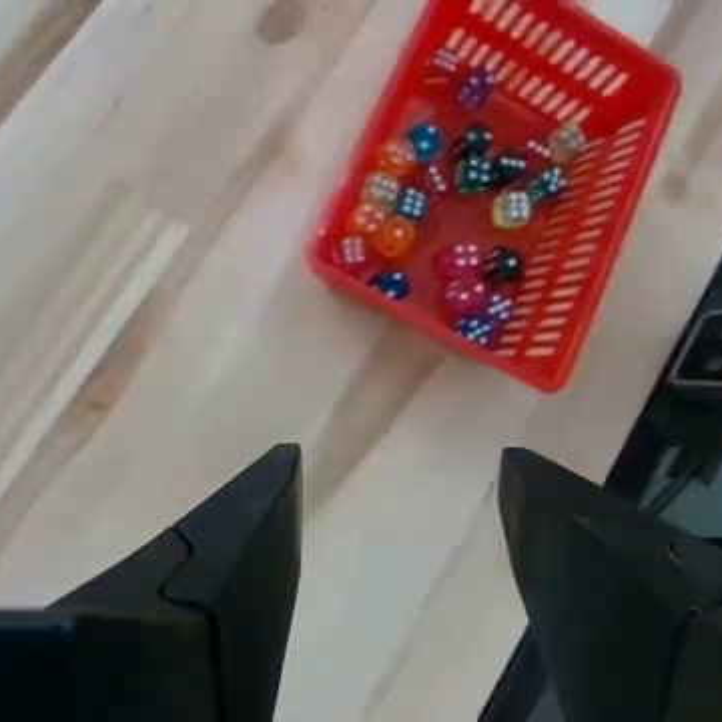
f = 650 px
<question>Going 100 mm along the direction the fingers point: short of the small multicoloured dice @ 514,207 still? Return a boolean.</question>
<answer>true</answer>
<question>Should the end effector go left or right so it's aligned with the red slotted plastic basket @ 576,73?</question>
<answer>right</answer>
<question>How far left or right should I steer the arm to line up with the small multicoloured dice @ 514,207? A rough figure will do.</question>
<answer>71 mm to the right</answer>
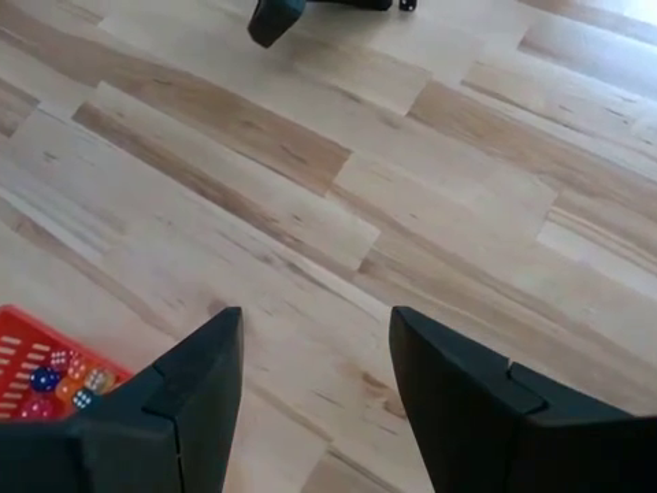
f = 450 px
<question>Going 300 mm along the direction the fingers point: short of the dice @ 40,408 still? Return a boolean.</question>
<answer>false</answer>
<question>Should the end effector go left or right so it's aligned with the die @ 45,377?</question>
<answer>left</answer>
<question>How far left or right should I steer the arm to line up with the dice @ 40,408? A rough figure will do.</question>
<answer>174 mm to the left</answer>
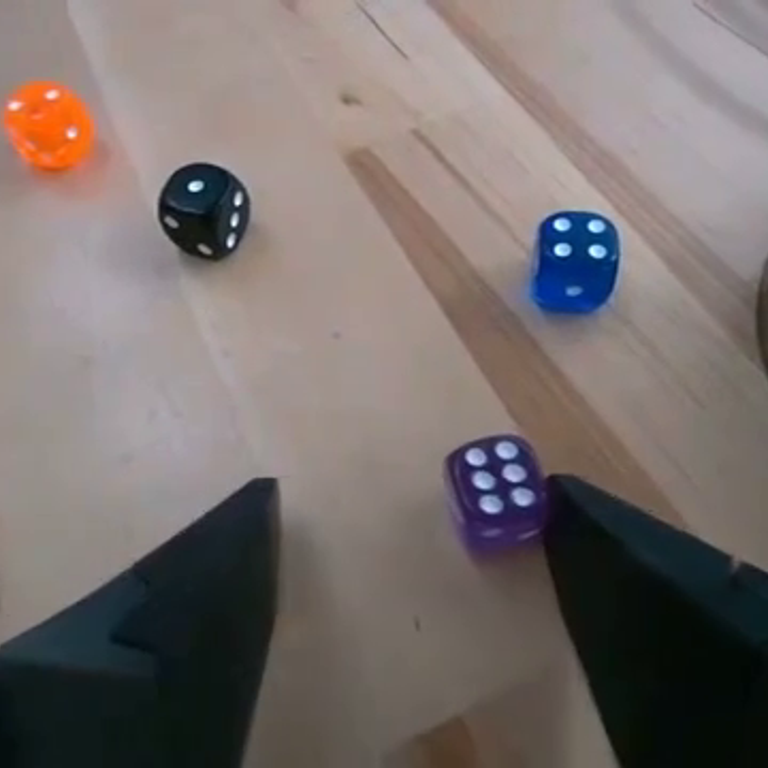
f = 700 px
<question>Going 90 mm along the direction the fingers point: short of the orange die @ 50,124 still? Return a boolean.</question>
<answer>false</answer>
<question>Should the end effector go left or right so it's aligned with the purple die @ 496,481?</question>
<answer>right</answer>
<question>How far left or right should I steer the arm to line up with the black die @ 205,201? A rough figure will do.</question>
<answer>40 mm to the left</answer>
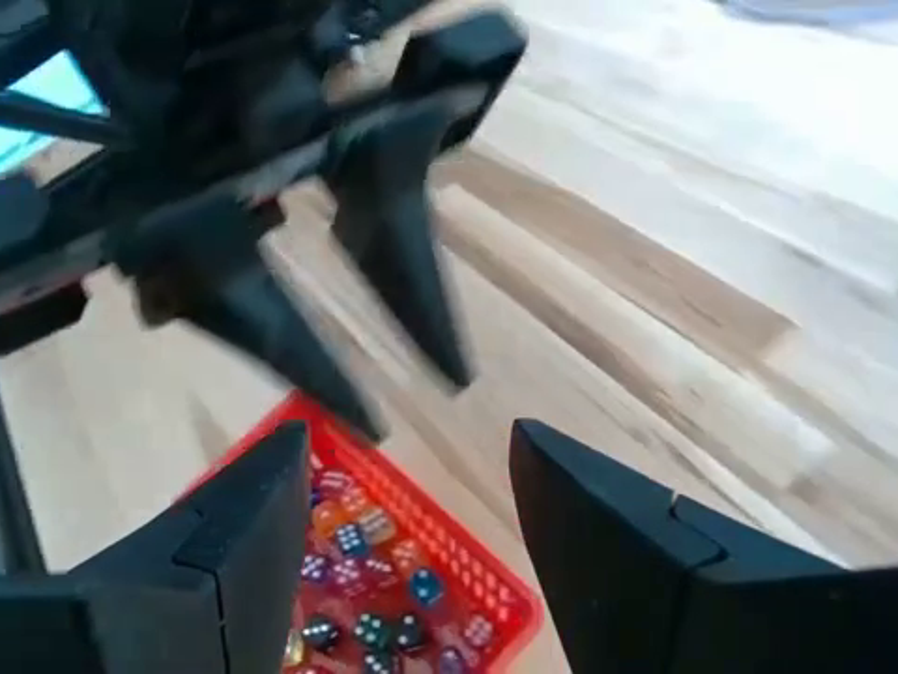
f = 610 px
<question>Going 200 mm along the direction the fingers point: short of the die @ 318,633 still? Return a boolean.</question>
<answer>false</answer>
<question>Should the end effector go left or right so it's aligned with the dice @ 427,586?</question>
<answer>right</answer>
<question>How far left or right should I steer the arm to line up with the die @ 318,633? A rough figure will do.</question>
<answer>32 mm to the left</answer>
